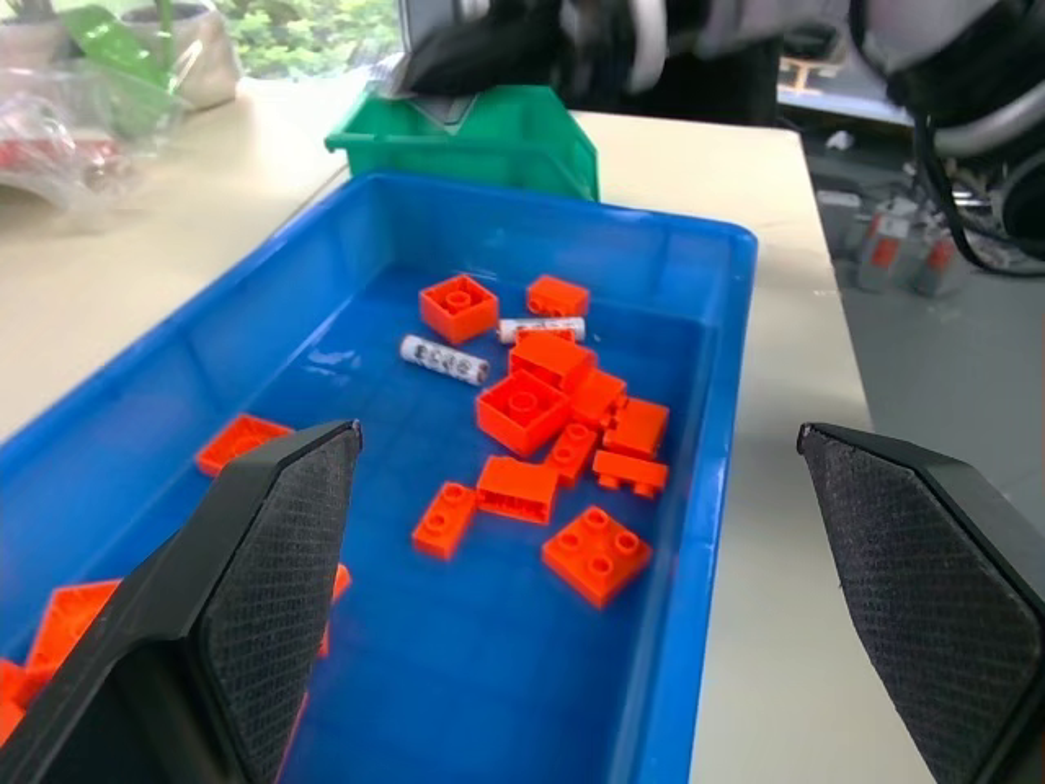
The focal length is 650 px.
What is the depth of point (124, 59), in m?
0.537
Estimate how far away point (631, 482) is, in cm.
26.1
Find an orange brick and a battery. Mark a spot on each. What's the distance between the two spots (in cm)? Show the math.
Orange brick: at (593, 554), depth: about 23.4 cm
Battery: at (422, 351), depth: about 32.8 cm
Offset in the image plane: about 11.1 cm
Depth offset = 32.8 - 23.4 = 9.4 cm
Straight-line distance = sqrt(offset in the image plane^2 + depth offset^2) = sqrt(11.1^2 + 9.4^2) = 14.5 cm
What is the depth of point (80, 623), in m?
0.208
